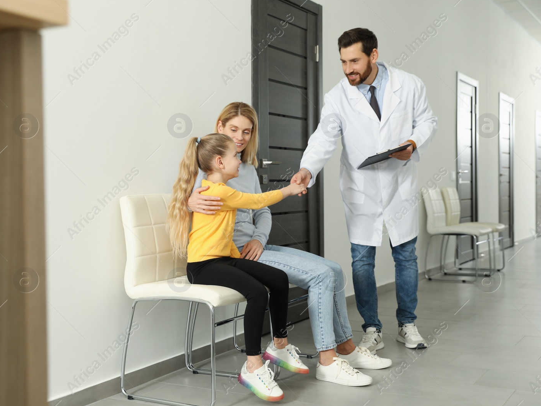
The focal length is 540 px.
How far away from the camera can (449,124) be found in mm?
5444

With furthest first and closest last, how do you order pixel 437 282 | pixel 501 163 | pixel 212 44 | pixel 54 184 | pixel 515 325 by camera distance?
pixel 501 163 > pixel 437 282 > pixel 515 325 > pixel 212 44 > pixel 54 184

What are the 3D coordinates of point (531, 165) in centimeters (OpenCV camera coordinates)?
(414, -60, 868)

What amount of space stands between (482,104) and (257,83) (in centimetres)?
440

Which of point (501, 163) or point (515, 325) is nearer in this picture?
point (515, 325)

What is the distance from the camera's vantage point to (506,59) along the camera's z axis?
7.32 meters

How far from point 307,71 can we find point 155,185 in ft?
4.90

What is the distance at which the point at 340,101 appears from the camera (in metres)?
2.56

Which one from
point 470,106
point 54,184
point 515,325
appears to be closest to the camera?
point 54,184

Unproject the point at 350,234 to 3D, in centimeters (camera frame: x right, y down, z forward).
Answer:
(39, 15, 262)

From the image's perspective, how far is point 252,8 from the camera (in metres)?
2.81

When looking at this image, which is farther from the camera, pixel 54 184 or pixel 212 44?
pixel 212 44

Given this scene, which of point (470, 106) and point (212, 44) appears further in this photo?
point (470, 106)

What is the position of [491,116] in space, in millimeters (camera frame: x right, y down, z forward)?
(2708, -1055, 6698)

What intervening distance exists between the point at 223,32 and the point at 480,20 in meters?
4.74

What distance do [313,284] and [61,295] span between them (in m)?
0.90

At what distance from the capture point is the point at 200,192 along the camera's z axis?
1979 millimetres

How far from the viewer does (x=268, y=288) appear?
203 centimetres

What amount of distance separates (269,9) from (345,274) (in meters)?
1.81

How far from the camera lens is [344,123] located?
101 inches

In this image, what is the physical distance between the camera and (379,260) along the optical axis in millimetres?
4135

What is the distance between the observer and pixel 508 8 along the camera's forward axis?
275 inches

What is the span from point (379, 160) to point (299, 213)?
1.03 meters
